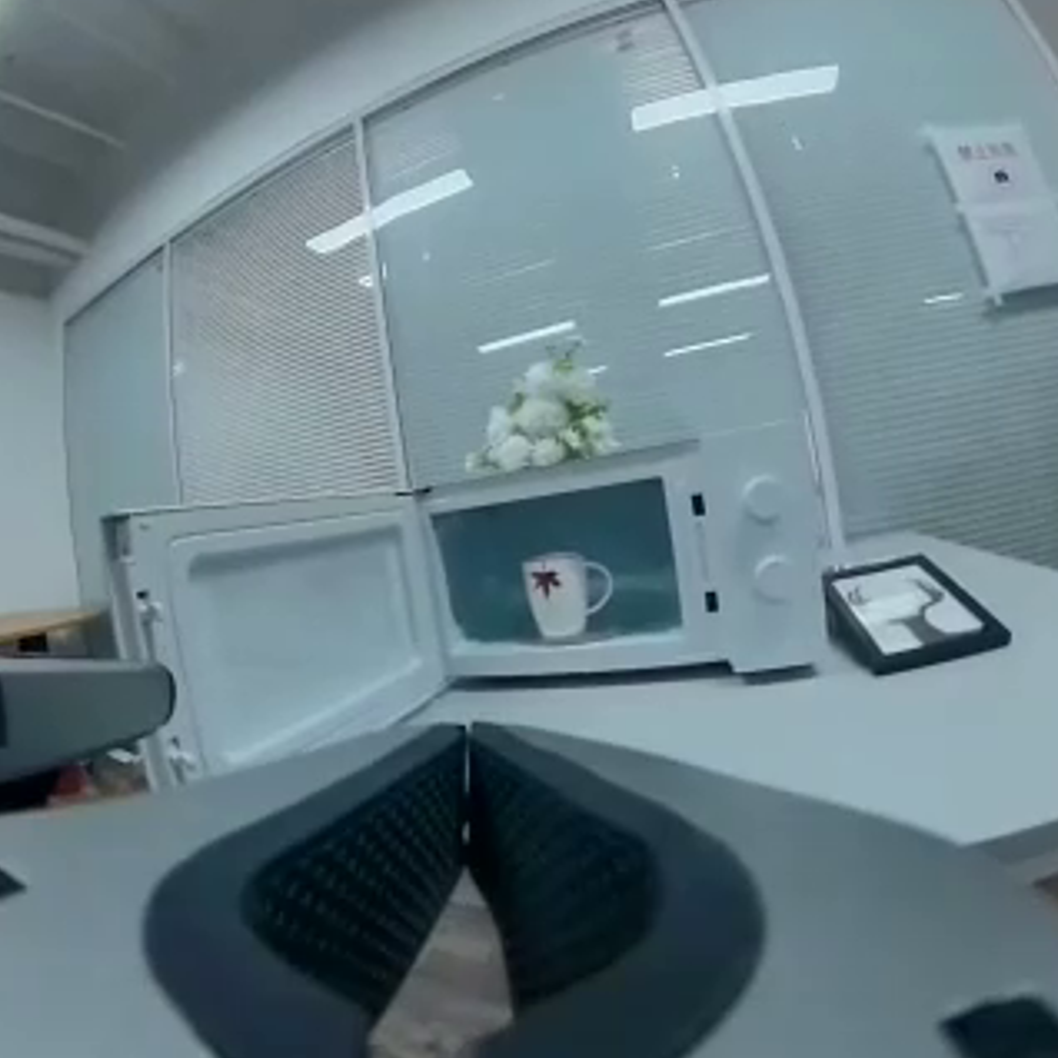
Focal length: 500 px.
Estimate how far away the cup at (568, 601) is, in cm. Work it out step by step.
Actual span: about 10.1 cm
Edge pixels: (568, 553), (568, 637)
Span in pixels = 637 - 553 = 84 px
Depth = focal length * actual span / span in pixels = 500 * 10.1 / 84 = 60.1 cm
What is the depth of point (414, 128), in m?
1.444
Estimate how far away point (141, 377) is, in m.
2.036
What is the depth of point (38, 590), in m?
2.153
